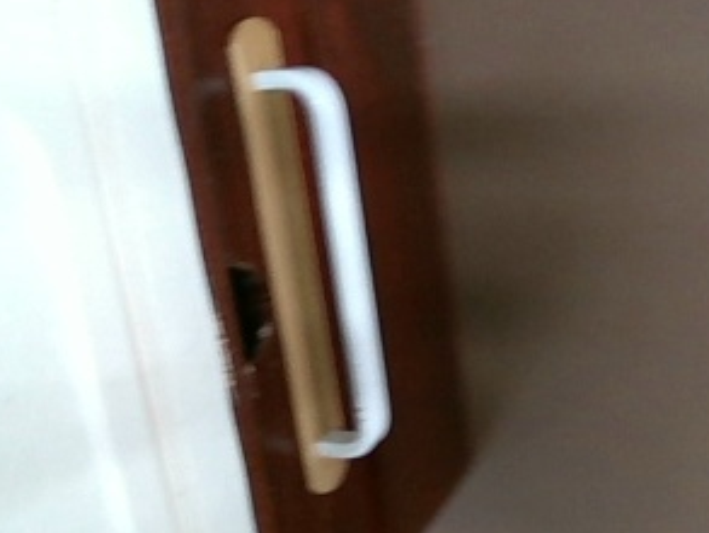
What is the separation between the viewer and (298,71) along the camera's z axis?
1.219 ft

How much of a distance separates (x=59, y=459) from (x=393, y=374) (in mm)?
215

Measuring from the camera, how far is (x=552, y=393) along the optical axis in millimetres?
533

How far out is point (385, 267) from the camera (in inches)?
18.83

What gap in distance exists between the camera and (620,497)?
1.750ft

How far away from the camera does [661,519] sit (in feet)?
1.722

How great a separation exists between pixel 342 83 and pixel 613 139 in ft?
0.466

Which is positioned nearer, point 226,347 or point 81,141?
point 81,141

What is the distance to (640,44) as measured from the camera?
0.449 m

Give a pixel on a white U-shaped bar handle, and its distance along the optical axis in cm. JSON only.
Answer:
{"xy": [352, 267], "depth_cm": 39.5}

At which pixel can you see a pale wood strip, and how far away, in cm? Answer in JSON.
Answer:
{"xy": [286, 253], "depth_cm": 40.0}

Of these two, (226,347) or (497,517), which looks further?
(497,517)

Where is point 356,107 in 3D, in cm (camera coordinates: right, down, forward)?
(0.2, -7.6, 45.2)

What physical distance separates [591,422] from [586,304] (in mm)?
72

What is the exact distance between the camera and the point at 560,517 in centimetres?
55.8

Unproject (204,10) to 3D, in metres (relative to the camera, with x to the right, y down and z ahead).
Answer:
(-0.055, -0.095, 0.357)

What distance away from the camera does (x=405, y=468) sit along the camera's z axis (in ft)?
1.641

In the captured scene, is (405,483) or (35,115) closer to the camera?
(35,115)

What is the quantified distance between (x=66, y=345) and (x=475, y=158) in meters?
0.272
